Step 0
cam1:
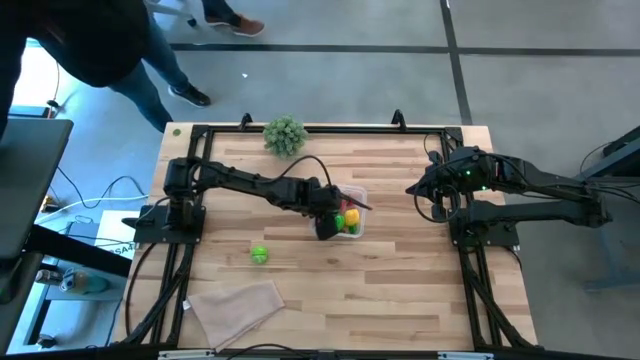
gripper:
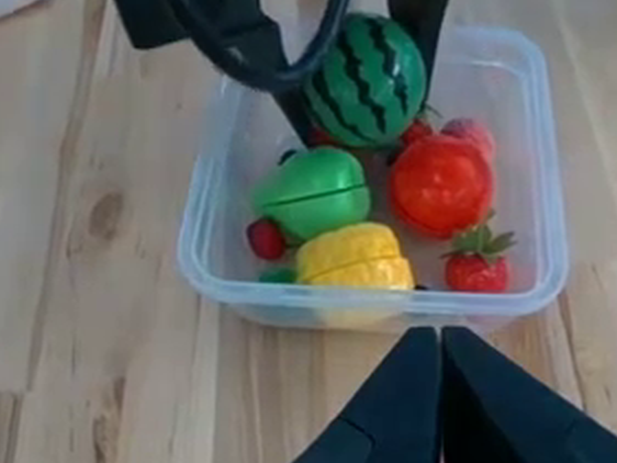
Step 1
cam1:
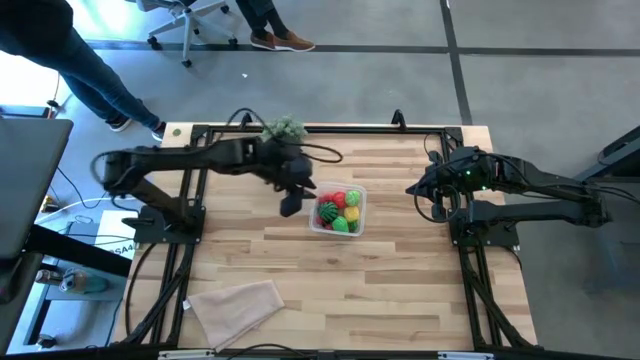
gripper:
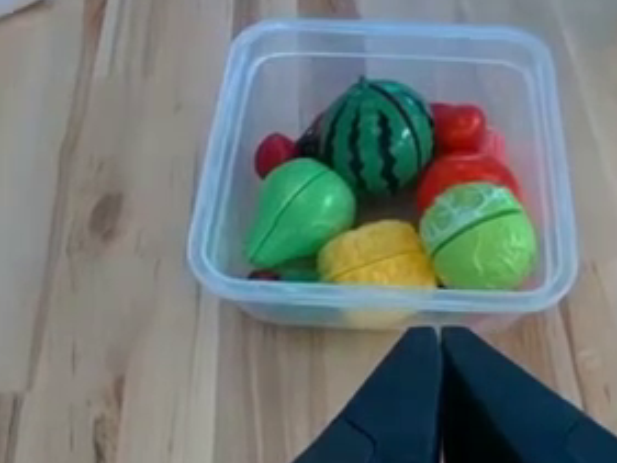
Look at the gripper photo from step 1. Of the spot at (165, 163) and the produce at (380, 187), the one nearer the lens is the produce at (380, 187).
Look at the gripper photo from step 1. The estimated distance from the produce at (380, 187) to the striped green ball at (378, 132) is 2.8 cm.
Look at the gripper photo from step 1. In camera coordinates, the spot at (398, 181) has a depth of 36.9 cm.
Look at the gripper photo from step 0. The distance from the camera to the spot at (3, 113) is 45.8 cm.
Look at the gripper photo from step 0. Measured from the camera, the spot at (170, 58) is 47.5 cm away.
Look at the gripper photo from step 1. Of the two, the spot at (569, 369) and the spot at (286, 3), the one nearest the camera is the spot at (569, 369).
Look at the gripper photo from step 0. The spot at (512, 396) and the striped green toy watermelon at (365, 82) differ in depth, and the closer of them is the spot at (512, 396).
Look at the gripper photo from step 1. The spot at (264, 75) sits 39.5 cm from the camera.
